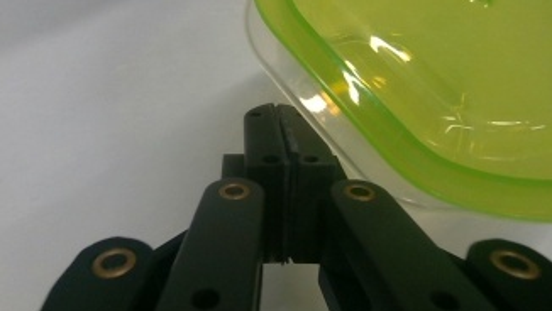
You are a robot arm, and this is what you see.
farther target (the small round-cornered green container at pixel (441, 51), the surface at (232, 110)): The small round-cornered green container at pixel (441, 51).
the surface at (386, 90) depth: 14 cm.
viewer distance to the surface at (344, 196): 8 cm.
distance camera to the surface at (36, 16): 13 cm.
